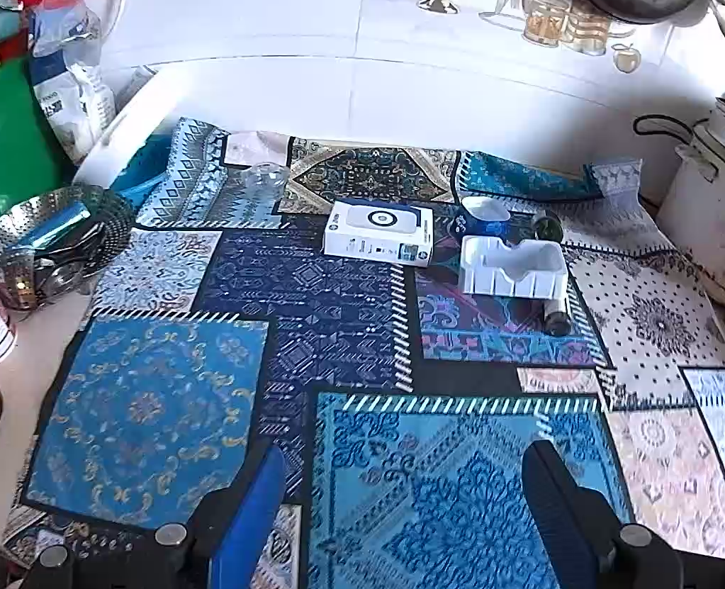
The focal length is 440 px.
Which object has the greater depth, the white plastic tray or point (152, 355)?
white plastic tray

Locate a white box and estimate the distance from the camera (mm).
(379, 232), 450 mm

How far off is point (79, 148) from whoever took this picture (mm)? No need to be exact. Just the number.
404

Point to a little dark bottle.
(555, 313)

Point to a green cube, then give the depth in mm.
Green cube not visible

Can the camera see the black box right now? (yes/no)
No

